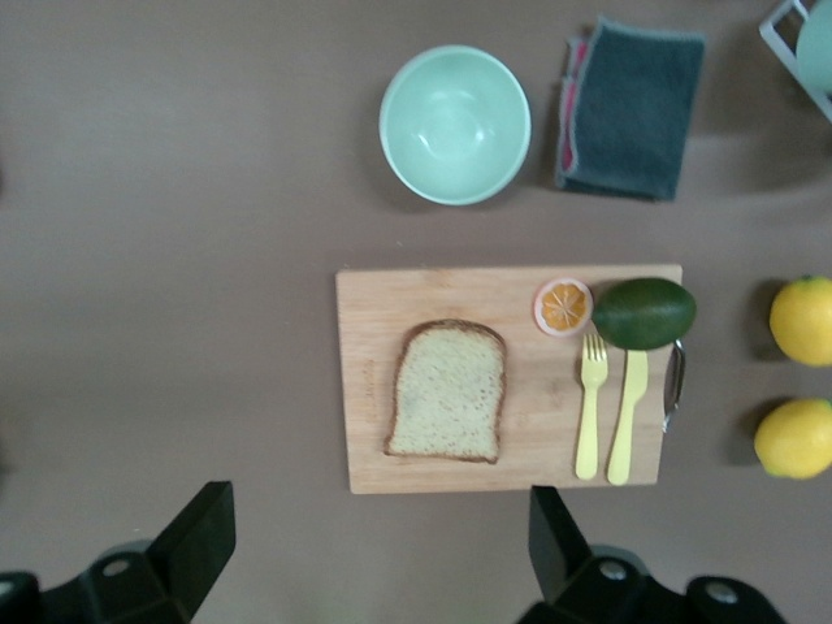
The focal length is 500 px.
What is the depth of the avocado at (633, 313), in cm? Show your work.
Physical size ≈ 8.3 cm
Endpoints: (593, 313), (694, 313)
Size in pixels = 694 - 593 = 101 px
Distance = focal length * physical size / size in pixels = 500 * 8.3 / 101 = 41.1 cm
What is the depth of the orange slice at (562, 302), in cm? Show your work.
Physical size ≈ 5.6 cm
Endpoints: (562, 278), (562, 336)
Size in pixels = 336 - 278 = 58 px
Distance = focal length * physical size / size in pixels = 500 * 5.6 / 58 = 48.3 cm
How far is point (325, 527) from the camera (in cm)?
55.7
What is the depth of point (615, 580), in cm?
10.0
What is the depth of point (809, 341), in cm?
46.1
